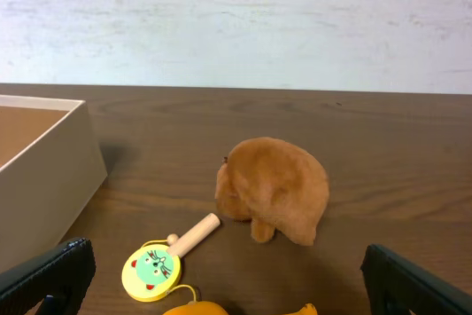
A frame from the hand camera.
**aligned with the plush @ (273,183) within 4.1 cm?**
no

**How far away is the square white cardboard box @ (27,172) from the hand's fingertips? Answer in a sentence.**
The distance from the fingertips to the square white cardboard box is 21.6 cm.

**If the end effector travels 8 cm straight along where it's pointed, does it stop short of the plush @ (273,183)?**
yes

